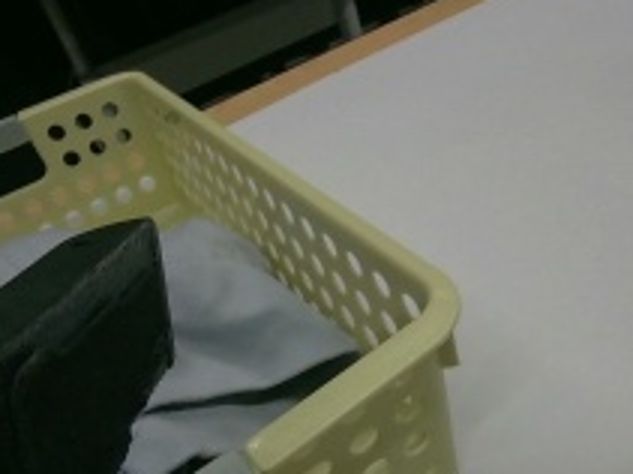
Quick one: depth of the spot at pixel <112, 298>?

Looks like 8.6 centimeters.

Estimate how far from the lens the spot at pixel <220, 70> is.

192.7 centimeters, roughly.

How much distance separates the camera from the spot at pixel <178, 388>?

About 21.7 centimeters from the camera.

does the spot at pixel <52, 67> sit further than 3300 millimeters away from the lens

No.

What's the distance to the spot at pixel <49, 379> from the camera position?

The spot at pixel <49, 379> sits about 7.2 centimeters away.

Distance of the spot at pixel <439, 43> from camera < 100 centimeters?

Yes.

